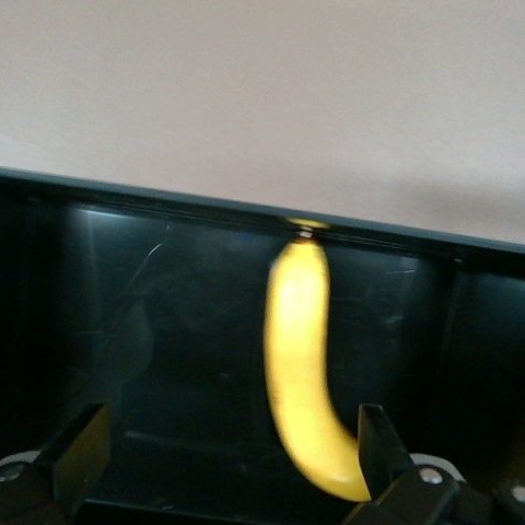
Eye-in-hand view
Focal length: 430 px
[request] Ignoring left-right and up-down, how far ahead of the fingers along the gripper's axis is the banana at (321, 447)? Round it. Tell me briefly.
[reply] 10 cm along the approach axis.
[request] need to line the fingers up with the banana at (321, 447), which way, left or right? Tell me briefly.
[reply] Confirmed: right.
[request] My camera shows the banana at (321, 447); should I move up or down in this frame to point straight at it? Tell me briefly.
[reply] Go down to aim at the banana at (321, 447).
